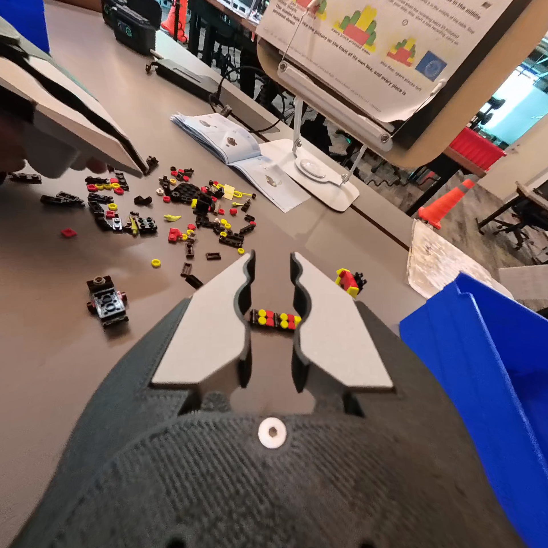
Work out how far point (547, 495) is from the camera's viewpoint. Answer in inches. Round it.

5

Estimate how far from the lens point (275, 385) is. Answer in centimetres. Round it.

20

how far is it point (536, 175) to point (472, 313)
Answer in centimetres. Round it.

681

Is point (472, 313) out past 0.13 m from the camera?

Yes.

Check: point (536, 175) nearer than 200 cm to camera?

No.

